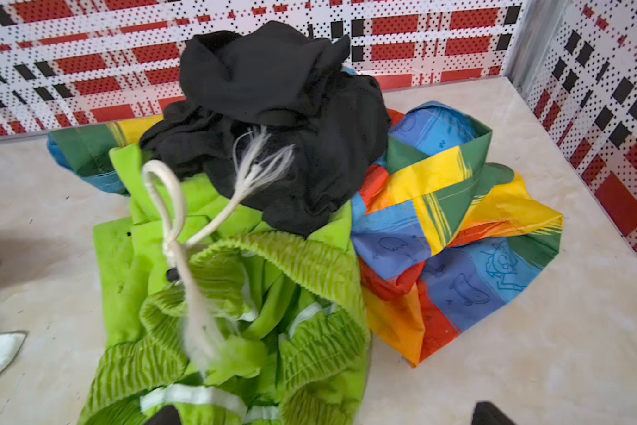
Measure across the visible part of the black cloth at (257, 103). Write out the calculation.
Real size: about 14.9 cm
Edges: (180, 63), (370, 163)
Size in the image = sqrt((370 - 180)^2 + (163 - 63)^2) = 215 px
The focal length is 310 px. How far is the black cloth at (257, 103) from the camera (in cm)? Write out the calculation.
Depth = focal length * real size / size in the image = 310 * 14.9 / 215 = 21.5 cm
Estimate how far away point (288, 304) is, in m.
0.263
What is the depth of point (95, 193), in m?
0.413
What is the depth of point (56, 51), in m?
0.454
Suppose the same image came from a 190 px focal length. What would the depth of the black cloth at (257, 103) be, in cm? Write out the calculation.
Depth = focal length * real size / size in the image = 190 * 14.9 / 215 = 13.2 cm
